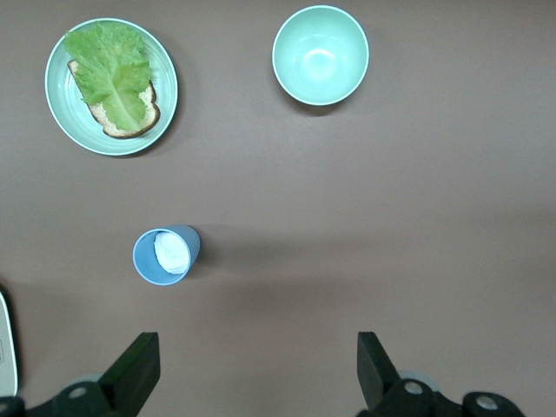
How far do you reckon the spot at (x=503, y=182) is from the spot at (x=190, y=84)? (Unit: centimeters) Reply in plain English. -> A straight line from the spot at (x=503, y=182) to the spot at (x=190, y=84) would be 52.0 centimeters long.
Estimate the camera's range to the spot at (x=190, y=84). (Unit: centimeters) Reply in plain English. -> Relative to the camera, the spot at (x=190, y=84) sits at a depth of 51.8 centimeters.
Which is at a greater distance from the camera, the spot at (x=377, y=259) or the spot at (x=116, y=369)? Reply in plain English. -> Given the spot at (x=377, y=259) and the spot at (x=116, y=369), the farther one from the lens is the spot at (x=377, y=259).
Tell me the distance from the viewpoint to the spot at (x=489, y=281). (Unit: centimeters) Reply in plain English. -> From where the picture was taken, the spot at (x=489, y=281) is about 56.0 centimeters away.
